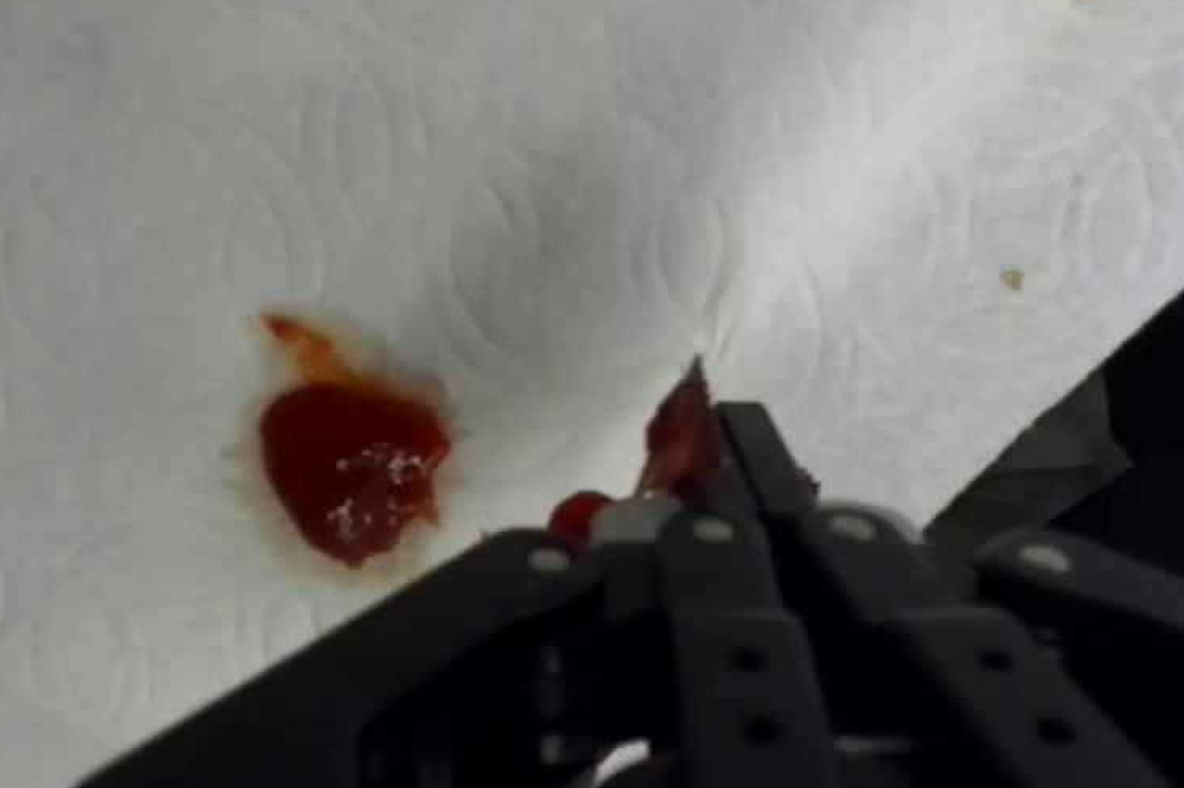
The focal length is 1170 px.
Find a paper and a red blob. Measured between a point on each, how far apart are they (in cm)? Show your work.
Paper: pixel (617, 21), depth ≈ 19.0 cm
Red blob: pixel (352, 475), depth ≈ 20.7 cm
Offset across the image ≈ 8.8 cm
Depth offset = 20.7 - 19.0 = 1.7 cm
Distance = √(offset across the image² + depth offset²) = √(8.8² + 1.7²) = 9.0 cm
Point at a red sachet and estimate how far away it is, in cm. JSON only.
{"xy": [682, 435], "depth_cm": 15.4}
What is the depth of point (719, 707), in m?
0.09
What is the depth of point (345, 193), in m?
0.20
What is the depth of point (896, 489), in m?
0.21
